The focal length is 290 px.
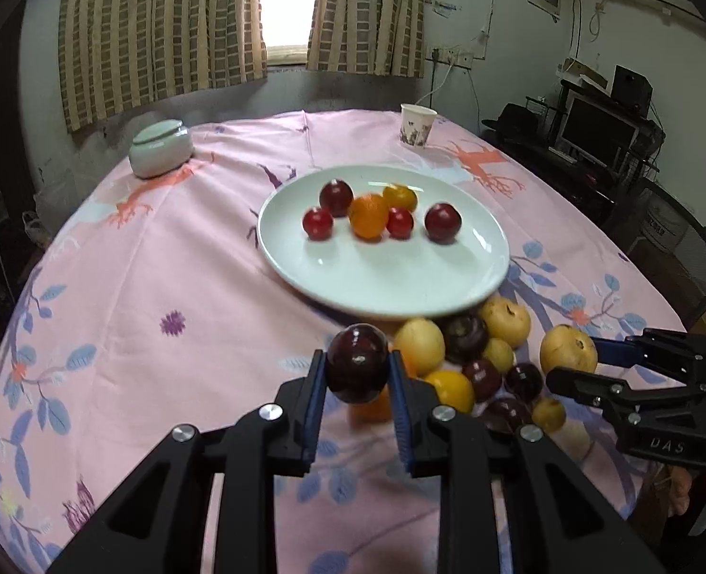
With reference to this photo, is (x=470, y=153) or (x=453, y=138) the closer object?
(x=470, y=153)

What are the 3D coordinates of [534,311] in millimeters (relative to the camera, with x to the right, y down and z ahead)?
(180, 25, 250)

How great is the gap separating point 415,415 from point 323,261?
213mm

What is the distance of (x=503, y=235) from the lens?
0.278 meters

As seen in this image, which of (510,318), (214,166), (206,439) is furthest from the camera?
(214,166)

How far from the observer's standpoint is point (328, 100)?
1.041 metres

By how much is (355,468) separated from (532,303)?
229mm

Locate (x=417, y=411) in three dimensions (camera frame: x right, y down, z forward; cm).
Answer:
(1.8, 3.6, 7.7)

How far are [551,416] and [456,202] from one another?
0.273 m

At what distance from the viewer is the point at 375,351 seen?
11.1cm

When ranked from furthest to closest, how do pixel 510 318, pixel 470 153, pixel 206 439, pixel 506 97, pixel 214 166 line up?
1. pixel 506 97
2. pixel 470 153
3. pixel 214 166
4. pixel 510 318
5. pixel 206 439

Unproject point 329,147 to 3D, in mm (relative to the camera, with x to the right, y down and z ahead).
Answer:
(-45, -263, 507)

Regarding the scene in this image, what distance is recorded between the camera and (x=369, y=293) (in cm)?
25.0

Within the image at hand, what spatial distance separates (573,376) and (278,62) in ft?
4.162

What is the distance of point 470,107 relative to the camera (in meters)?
1.166

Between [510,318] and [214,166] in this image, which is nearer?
[510,318]

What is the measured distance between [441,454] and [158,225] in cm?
39.6

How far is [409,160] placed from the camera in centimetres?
48.0

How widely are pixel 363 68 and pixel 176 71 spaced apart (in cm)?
69.1

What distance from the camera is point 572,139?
3.531ft

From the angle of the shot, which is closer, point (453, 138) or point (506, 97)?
point (453, 138)

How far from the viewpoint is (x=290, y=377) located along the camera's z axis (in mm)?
196

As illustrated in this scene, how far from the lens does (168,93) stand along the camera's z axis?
731 mm
